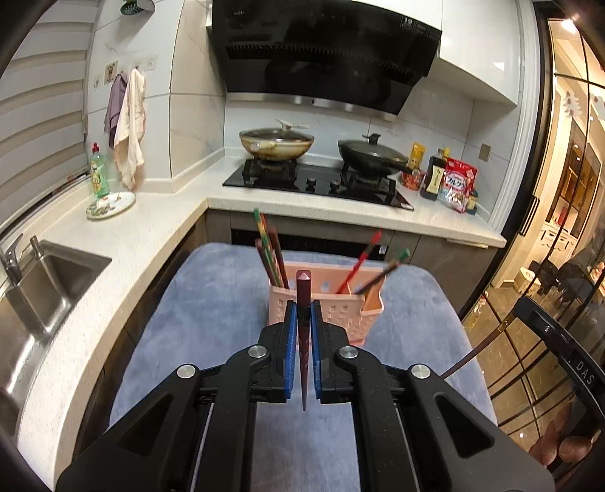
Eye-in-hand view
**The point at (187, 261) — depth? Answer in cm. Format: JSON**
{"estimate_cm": 53.6}

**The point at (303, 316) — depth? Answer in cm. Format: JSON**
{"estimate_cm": 11.8}

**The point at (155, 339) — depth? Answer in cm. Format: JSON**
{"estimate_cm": 34.1}

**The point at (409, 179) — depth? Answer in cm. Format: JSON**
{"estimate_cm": 110.6}

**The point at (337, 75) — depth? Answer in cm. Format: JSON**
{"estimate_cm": 85.4}

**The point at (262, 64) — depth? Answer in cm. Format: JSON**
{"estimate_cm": 81.4}

